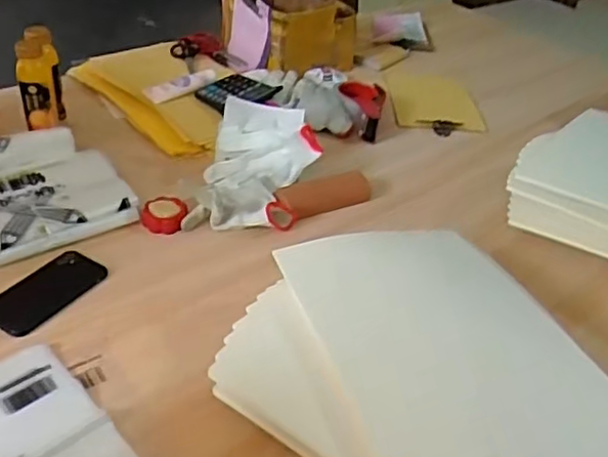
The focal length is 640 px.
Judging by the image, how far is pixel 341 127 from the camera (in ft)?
3.814

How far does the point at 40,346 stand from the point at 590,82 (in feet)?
4.247

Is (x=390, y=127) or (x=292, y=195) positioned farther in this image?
(x=390, y=127)

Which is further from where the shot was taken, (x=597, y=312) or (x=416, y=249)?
(x=597, y=312)

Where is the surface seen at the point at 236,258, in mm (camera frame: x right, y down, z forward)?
(-96, 43, 912)

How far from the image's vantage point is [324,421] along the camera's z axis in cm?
59.9

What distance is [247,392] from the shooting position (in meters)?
0.643

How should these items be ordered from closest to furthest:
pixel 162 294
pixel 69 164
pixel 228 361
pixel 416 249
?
1. pixel 228 361
2. pixel 416 249
3. pixel 162 294
4. pixel 69 164

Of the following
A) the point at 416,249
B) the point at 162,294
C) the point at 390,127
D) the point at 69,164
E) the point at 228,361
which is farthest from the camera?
the point at 390,127

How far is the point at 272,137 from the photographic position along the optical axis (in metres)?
0.999

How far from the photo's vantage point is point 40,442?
2.081 ft

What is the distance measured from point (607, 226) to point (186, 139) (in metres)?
0.668

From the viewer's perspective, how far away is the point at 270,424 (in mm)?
631

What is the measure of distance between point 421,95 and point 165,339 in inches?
31.50

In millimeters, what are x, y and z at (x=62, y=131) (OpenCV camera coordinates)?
(-380, -152, 1007)

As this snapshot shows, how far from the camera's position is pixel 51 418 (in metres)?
0.659

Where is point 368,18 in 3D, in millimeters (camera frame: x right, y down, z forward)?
(164, -530, 1618)

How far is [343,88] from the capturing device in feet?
4.021

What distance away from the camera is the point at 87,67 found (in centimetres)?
127.8

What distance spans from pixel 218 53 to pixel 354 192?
1.686 feet

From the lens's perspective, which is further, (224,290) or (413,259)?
(224,290)

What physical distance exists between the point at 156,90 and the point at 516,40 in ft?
3.932

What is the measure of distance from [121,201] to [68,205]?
72mm
